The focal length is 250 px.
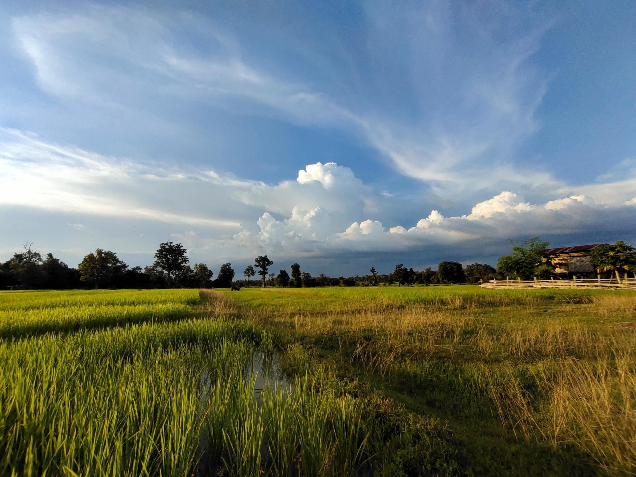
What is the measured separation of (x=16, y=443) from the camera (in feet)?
8.24

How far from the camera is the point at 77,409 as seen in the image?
9.39 feet

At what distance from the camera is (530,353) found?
6402 millimetres

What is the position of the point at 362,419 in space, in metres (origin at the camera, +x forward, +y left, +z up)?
(3.35, -0.59, -2.40)

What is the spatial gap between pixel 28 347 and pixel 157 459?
498 centimetres

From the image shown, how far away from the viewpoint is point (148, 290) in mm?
37344

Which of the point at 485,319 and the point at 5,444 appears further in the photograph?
the point at 485,319

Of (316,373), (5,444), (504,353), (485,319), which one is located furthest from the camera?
(485,319)

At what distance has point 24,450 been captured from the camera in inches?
90.7

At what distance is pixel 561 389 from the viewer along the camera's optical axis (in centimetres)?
417

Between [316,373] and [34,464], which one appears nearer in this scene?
[34,464]

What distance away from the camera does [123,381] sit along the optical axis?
3539mm

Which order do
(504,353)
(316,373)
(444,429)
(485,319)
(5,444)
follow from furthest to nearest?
1. (485,319)
2. (504,353)
3. (316,373)
4. (444,429)
5. (5,444)

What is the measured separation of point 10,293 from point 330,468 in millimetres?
47993

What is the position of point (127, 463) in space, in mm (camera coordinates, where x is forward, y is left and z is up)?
(2139, 1608, -1901)

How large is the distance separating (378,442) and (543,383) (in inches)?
145

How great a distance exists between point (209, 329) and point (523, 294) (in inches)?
868

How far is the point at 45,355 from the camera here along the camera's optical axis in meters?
4.43

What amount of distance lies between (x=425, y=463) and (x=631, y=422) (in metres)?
2.92

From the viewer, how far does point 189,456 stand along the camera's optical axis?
2.29m

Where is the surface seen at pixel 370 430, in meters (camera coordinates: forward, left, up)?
(2.94, -0.61, -2.23)

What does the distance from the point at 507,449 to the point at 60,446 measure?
4599 millimetres
